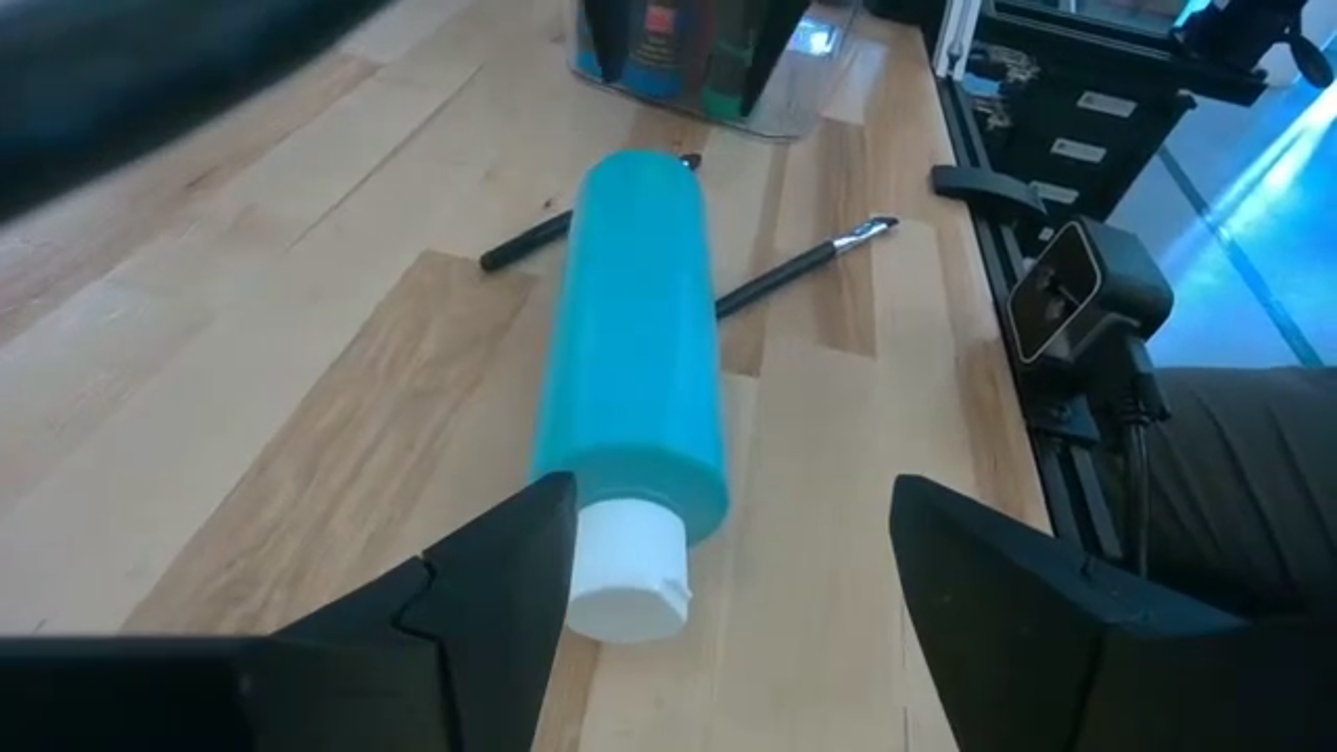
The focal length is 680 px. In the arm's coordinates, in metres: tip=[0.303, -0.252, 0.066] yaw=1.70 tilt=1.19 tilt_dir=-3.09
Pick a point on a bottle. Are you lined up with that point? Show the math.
Bottle: pixel (629, 414)
Spot straight below the gripper: (655, 694)
Error right in the image ≈ -0.014 m
Error up in the image ≈ 0.044 m
Image right, in the arm's axes = (cos(yaw), sin(yaw)) = (cos(1.70), sin(1.70)) = (-0.129, 0.992)
Image up, in the arm's axes = (-sin(yaw), cos(yaw)) = (-0.992, -0.129)
Move = error right × image right + error up × image up = -0.014 × (-0.129, 0.992) + 0.044 × (-0.992, -0.129) = (-0.042, -0.020) m
Goal = tip + move = (0.303, -0.252) + (-0.042, -0.020) = (0.261, -0.272) m
Distance to move = √((-0.042)² + (-0.020)²) = 0.047 m
Lined up (within 0.02 m)? 0.047 ≥ 0.02, so no
